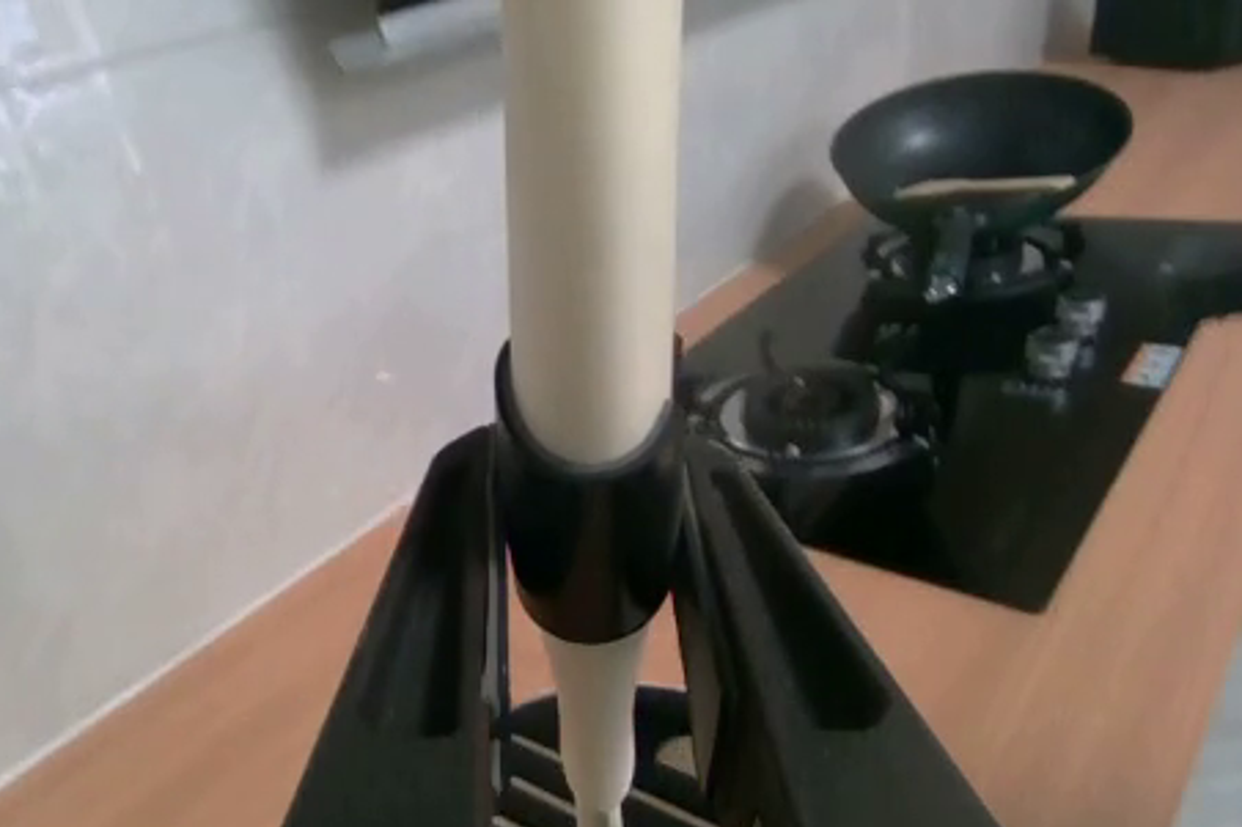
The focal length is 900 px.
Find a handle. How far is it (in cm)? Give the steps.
Position in the image: (946, 276)
Endpoints: (944, 299), (958, 210)
Apparent span = √((958 − 944)² + (299 − 210)²) = 90 px
Actual span ≈ 8.2 cm
Depth = focal length × actual span ÷ apparent span = 900 × 8.2 ÷ 90 = 82.0 cm
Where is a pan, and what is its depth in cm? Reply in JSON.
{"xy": [971, 152], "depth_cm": 103.9}
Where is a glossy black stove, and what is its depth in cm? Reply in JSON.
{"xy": [1007, 449], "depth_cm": 70.8}
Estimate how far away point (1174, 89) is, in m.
1.340
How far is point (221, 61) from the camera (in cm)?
60.9
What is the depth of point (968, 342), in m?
0.847
